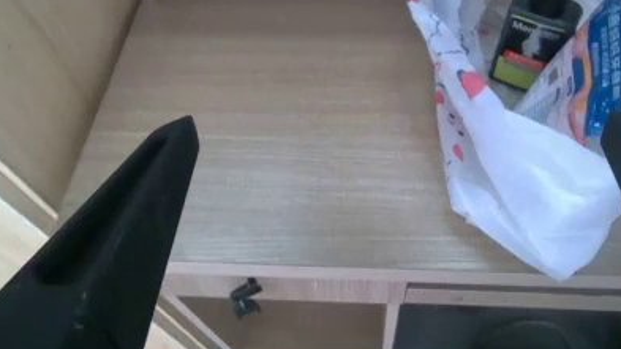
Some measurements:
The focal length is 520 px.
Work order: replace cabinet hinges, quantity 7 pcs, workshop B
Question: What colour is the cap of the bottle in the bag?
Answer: The bottle's cap is black.

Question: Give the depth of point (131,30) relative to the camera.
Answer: ~0.587 m

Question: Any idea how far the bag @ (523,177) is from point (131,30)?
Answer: ~0.442 m

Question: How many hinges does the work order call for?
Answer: 7 pcs

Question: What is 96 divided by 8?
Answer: 96 divided by 8 is 12.

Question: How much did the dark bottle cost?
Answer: Can't tell from the photo.

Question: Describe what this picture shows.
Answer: A light wooden surface is seen from above, with a white plastic bag holding a dark bottle and a blue packet on the right, and black gripper fingers at the edges.

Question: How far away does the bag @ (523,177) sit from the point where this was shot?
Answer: ~0.368 m

